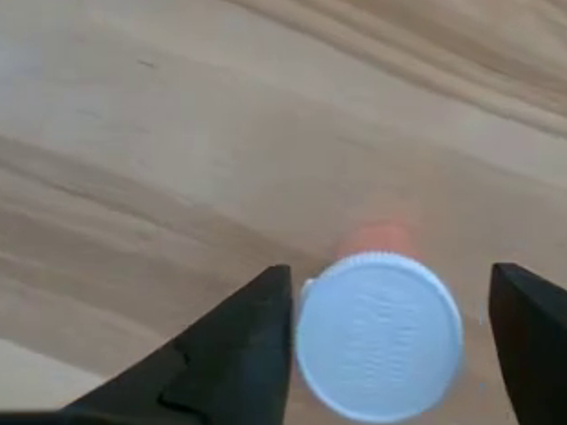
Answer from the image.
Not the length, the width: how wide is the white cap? My estimate is 2.6 cm.
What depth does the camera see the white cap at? Roughly 8.9 cm from the viewpoint.
